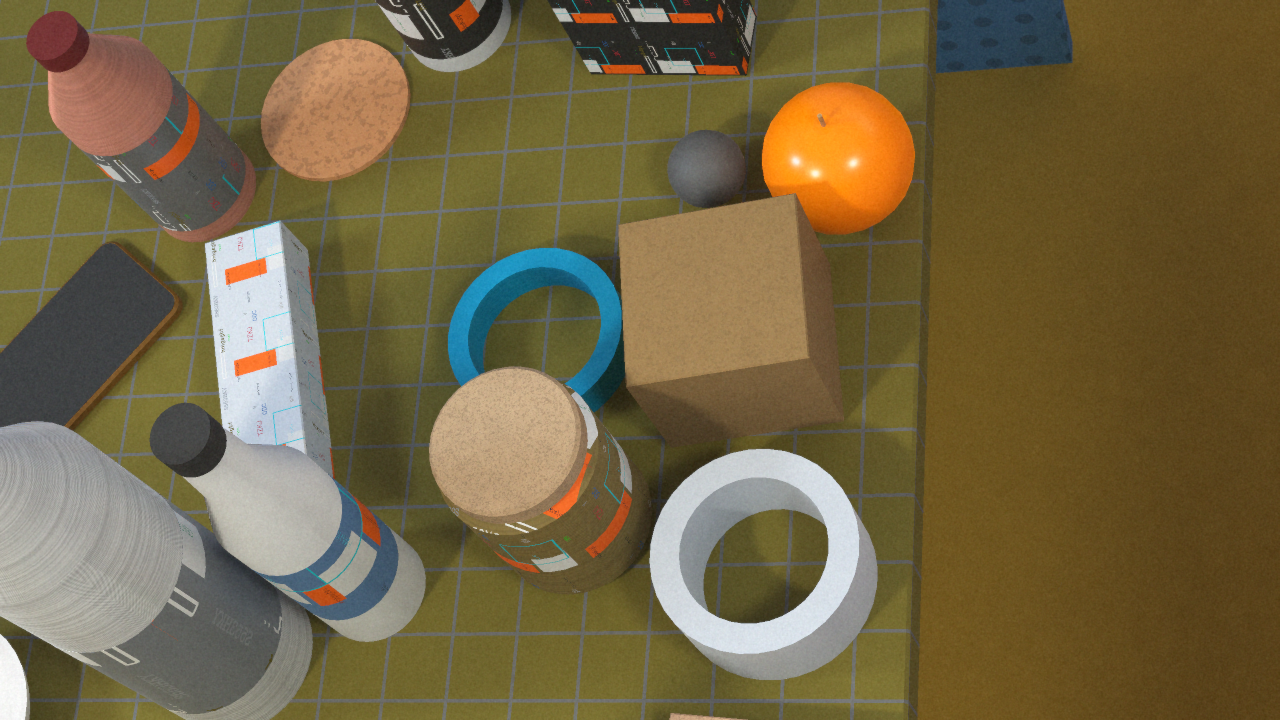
checking depth order, the surface at x=329, y=22 or the box at x=729, y=322 nearer the camera?
It's the box at x=729, y=322.
checking depth order, the bottle at x=295, y=526 or the surface at x=116, y=263 nearer the camera?
It's the bottle at x=295, y=526.
How far away does the surface at x=511, y=457 sit from the point where this was shot? Roughly is fine.
Depth: 1.1m.
